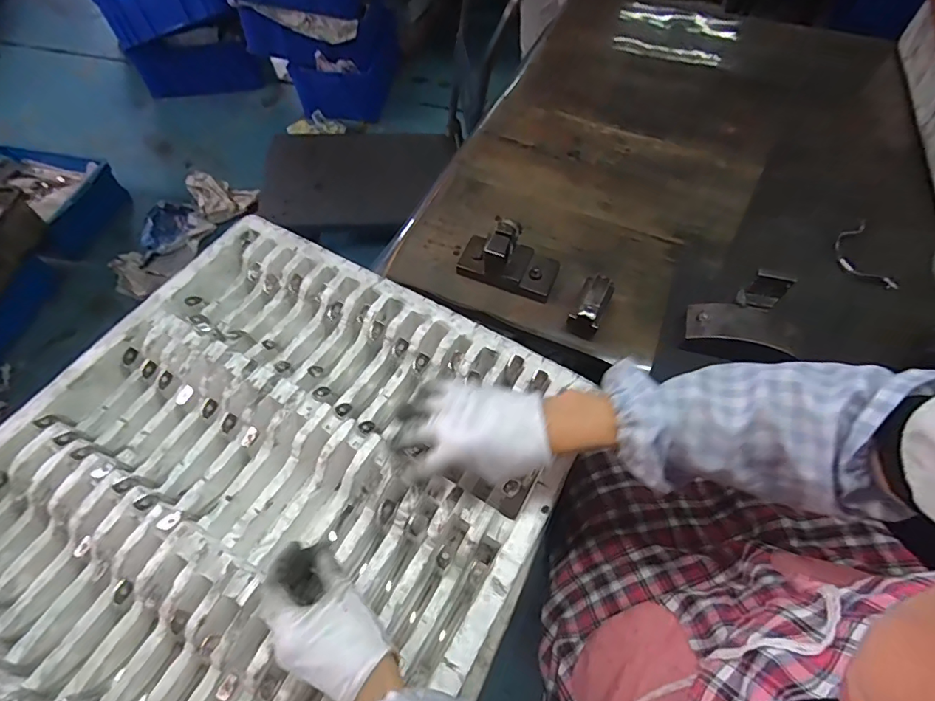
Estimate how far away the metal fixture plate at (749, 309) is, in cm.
57.6
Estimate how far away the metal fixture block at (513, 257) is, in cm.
67.0
